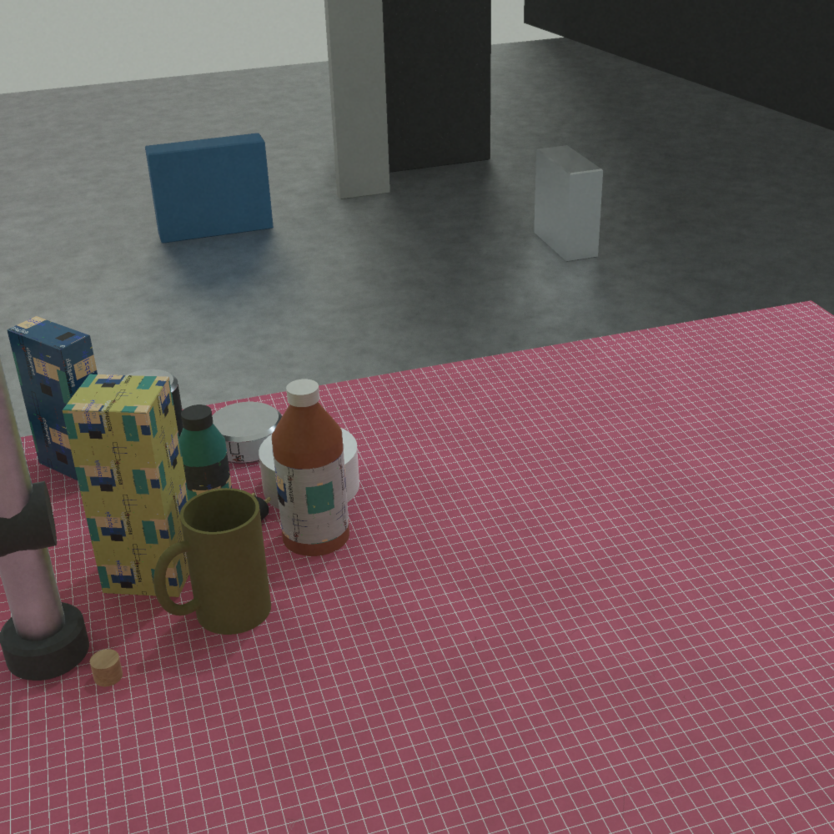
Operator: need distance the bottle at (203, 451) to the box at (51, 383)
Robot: Somewhere around 193 millimetres.
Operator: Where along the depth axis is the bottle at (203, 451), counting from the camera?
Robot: Close to 1099 millimetres.
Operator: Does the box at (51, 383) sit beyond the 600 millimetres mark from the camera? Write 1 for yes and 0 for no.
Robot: 1
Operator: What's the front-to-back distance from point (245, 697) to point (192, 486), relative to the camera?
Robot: Point (192, 486) is 189 millimetres farther back.
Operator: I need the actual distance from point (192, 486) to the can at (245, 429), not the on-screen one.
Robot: My estimate is 134 millimetres.
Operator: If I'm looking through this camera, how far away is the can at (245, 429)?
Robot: 1235 millimetres from the camera.
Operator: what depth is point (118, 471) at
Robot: 975 millimetres from the camera.
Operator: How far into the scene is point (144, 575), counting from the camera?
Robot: 1034 millimetres.
